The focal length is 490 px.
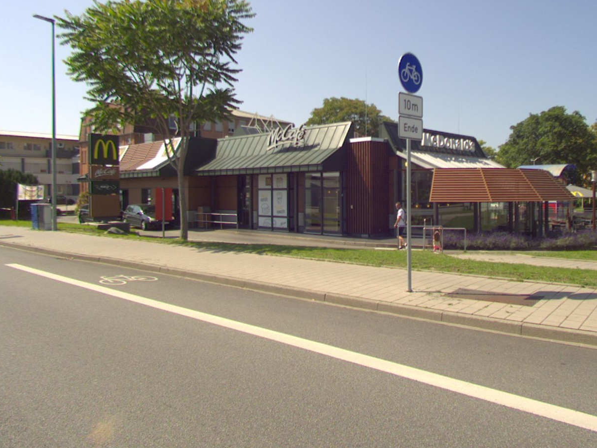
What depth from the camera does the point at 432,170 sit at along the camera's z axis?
21.5 m

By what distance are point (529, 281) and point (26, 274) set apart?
1004cm

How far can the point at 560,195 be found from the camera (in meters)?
20.9

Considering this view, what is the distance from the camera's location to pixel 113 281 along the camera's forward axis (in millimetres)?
9979

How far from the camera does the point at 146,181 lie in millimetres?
33889

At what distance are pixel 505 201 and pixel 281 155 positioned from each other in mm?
11318

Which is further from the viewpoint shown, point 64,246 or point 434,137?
point 434,137

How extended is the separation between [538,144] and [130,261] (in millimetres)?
45289

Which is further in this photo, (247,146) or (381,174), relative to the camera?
(247,146)

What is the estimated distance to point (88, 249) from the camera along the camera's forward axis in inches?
607

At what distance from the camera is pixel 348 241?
72.8 feet

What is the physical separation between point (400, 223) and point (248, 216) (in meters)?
12.5

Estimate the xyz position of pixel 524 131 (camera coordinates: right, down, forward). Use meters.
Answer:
(22.16, -8.77, 46.28)

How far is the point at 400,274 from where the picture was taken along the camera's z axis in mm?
8851

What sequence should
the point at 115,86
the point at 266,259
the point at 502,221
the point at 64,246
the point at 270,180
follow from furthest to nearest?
1. the point at 502,221
2. the point at 270,180
3. the point at 64,246
4. the point at 115,86
5. the point at 266,259

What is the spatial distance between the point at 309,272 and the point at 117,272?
4.54m

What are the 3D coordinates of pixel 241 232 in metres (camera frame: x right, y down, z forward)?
(-3.08, 0.44, 27.65)

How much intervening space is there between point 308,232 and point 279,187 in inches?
125

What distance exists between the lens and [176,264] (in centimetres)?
1162

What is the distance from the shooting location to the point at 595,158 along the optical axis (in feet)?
139

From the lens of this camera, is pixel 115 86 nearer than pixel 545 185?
Yes

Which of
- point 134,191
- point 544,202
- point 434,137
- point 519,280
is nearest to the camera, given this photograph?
point 519,280

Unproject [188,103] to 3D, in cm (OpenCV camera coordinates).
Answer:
(-383, -411, 1752)
